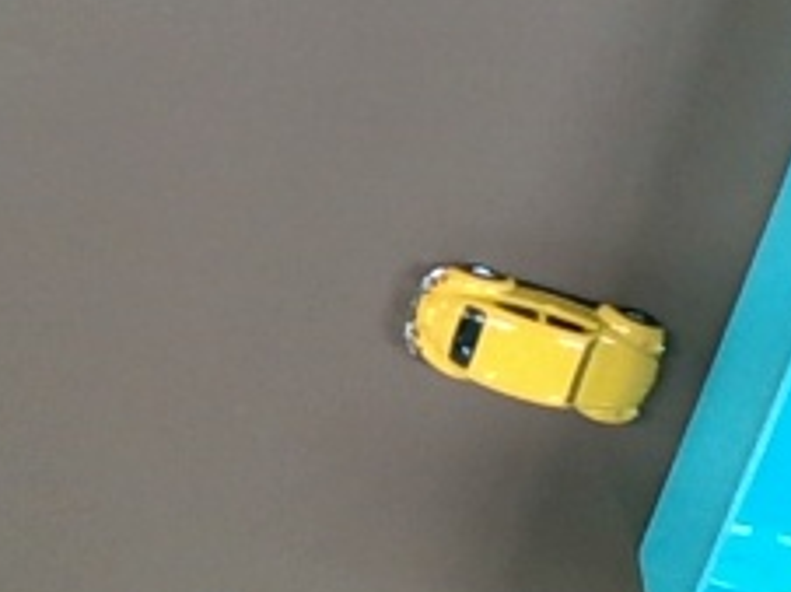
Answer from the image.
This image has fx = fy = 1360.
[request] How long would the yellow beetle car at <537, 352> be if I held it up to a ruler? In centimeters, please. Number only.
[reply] 10.6
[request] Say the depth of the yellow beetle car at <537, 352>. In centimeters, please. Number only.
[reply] 55.5
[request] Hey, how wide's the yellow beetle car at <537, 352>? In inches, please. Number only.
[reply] 1.9
